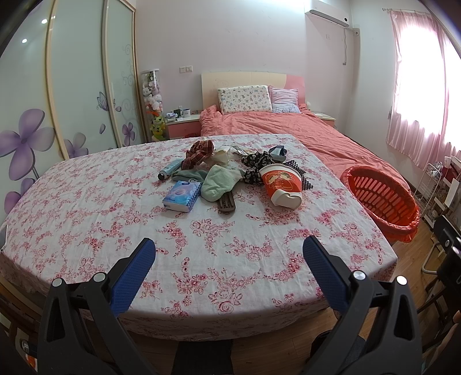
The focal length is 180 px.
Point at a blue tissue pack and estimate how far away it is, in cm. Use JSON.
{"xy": [184, 193], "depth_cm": 32.3}
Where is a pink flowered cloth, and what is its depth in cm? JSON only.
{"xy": [234, 275], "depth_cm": 21.4}
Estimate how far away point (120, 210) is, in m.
0.315
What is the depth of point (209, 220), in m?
0.296
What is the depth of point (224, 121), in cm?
172.7
